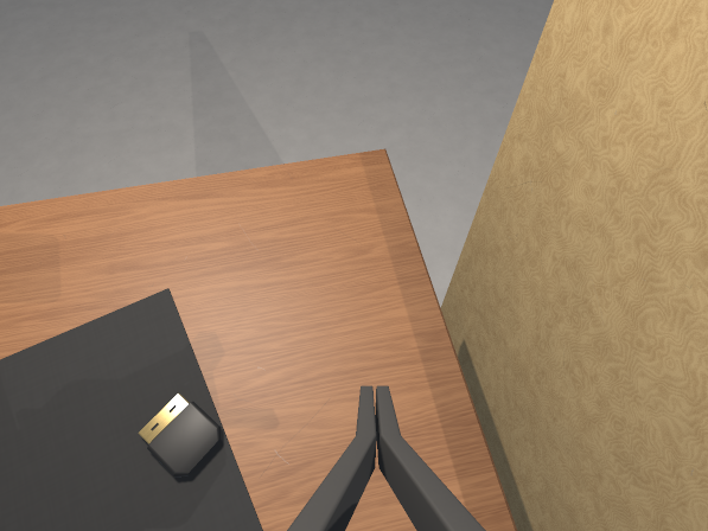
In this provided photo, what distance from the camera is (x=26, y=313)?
353mm

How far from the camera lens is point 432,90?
179.4cm

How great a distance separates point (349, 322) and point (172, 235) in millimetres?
167

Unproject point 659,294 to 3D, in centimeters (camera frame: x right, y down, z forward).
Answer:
(20.1, 1.9, 31.1)

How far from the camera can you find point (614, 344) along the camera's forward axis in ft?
1.203

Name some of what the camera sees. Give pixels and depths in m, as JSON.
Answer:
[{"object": "plug", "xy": [182, 436], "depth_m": 0.298}]

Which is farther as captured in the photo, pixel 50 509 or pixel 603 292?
pixel 603 292

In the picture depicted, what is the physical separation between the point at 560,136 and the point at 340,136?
1334mm

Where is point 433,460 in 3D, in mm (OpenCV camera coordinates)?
(51, 124, 302)

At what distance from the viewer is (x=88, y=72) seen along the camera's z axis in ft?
6.011

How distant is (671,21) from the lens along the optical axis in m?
0.267

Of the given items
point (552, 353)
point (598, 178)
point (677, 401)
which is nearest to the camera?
point (677, 401)

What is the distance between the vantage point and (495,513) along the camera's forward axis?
286 mm

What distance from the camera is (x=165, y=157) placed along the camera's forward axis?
160.2 centimetres

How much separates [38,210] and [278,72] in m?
1.601

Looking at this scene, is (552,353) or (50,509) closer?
(50,509)

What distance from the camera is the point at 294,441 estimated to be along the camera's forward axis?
1.007 feet

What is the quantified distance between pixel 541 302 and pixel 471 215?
3.442 ft
